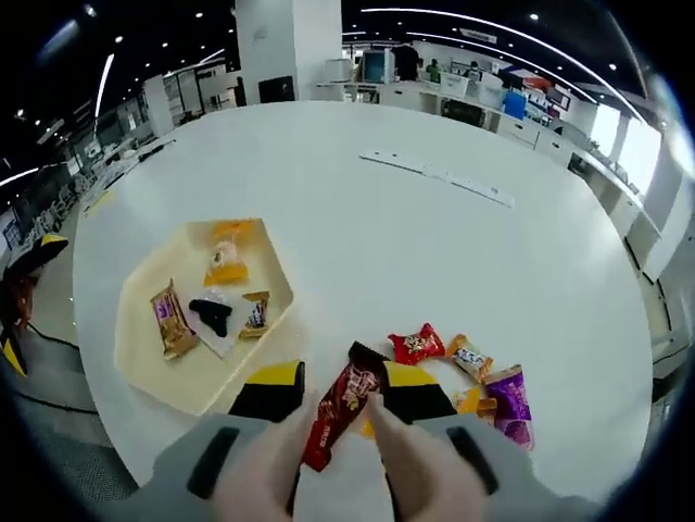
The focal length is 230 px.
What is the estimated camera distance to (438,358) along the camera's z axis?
15.7cm

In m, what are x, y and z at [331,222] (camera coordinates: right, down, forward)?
(-0.016, -0.048, 0.269)

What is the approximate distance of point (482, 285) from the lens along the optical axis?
0.667 ft

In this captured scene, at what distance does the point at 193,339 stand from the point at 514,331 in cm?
29.3

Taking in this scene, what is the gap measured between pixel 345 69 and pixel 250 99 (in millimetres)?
1438

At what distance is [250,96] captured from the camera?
2327 millimetres

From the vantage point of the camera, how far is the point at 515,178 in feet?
1.228

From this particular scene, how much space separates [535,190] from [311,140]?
20.64 inches

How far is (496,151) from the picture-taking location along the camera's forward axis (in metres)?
0.483

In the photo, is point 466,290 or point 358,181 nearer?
point 466,290

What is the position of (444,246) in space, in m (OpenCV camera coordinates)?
(0.112, -0.018, 0.241)

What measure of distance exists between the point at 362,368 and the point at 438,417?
92mm

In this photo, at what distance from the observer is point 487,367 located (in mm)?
142

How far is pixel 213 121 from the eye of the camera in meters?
0.897

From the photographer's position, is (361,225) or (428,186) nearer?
(361,225)

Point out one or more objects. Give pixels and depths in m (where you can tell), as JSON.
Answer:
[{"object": "tray", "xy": [139, 368]}, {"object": "red bar", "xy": [341, 413], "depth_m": 0.127}]

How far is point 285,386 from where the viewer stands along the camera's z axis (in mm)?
77

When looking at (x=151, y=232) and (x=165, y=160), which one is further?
(x=165, y=160)
